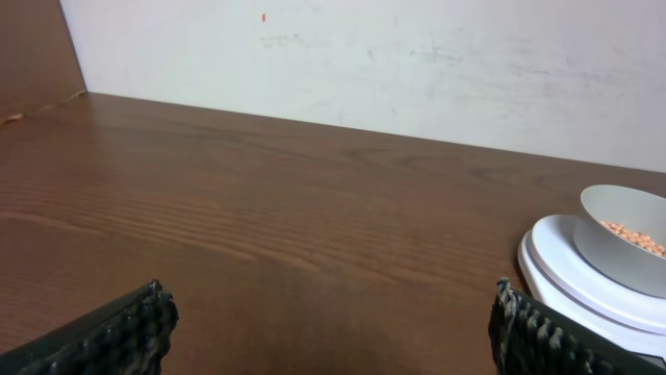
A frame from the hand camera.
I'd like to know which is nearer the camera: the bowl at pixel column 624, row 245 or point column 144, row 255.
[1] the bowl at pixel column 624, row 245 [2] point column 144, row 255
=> [1] the bowl at pixel column 624, row 245
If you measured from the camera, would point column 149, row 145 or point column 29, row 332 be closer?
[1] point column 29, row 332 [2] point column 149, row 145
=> [1] point column 29, row 332
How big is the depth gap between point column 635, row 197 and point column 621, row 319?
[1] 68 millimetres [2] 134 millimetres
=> [1] 68 millimetres
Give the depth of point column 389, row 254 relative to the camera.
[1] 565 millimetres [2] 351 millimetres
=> [2] 351 millimetres
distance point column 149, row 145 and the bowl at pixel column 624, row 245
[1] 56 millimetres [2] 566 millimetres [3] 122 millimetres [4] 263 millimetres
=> [2] 566 millimetres
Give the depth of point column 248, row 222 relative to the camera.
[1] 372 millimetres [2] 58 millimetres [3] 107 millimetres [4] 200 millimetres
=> [1] 372 millimetres
